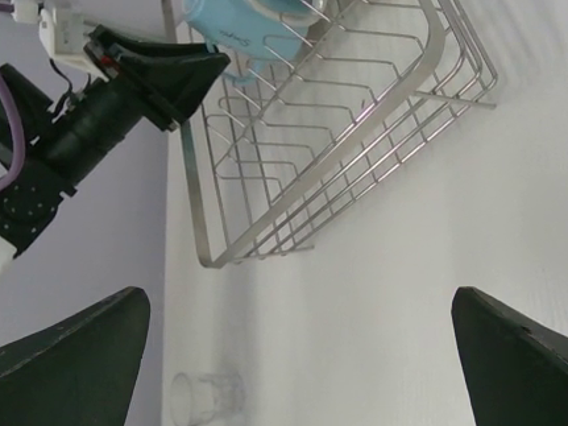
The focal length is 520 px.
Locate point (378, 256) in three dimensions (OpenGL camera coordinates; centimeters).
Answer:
(8.4, -3.9, -45.4)

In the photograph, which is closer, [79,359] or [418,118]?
[79,359]

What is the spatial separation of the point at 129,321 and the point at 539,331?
0.098m

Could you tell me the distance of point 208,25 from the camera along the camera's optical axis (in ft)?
1.661

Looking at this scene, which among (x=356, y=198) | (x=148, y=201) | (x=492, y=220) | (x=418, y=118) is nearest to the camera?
(x=492, y=220)

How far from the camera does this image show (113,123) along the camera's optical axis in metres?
0.472

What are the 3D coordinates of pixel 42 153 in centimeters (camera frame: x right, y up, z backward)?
(-20.7, 5.1, -45.5)

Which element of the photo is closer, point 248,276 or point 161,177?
point 248,276

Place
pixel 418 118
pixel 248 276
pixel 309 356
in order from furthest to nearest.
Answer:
pixel 248 276
pixel 309 356
pixel 418 118

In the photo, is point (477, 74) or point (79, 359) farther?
point (477, 74)

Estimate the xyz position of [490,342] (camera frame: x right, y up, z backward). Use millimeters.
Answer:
(48, -30, -117)

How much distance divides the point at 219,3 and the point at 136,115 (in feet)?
0.427

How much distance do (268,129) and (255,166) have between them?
1.98 inches

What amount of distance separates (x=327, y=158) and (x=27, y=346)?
0.275 meters

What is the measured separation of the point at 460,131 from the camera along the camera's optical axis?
1.290 feet

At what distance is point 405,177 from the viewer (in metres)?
0.437

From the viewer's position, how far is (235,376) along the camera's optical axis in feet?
2.097

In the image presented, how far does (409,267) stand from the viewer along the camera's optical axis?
42.3 centimetres

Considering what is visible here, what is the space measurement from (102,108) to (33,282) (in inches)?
17.96

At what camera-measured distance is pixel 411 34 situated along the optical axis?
0.444 meters

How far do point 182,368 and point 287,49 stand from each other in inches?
19.22

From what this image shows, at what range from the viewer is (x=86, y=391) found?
0.109 metres

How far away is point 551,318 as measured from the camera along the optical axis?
31.9 cm
